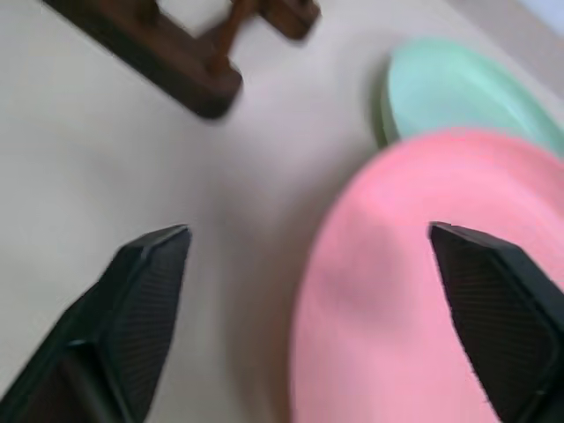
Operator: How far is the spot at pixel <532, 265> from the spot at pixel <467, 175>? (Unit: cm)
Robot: Roughly 13.6 cm.
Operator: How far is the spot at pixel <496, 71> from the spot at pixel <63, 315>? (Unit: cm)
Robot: Roughly 35.1 cm.
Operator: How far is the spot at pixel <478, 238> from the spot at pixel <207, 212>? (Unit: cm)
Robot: Roughly 10.4 cm.
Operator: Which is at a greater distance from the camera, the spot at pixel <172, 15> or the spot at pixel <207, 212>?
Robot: The spot at pixel <172, 15>.
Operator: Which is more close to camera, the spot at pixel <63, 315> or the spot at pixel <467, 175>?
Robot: The spot at pixel <63, 315>.
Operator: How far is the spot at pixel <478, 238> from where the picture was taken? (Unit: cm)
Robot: Roughly 8.1 cm.
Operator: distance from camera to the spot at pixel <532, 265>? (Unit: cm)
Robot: Roughly 6.8 cm.
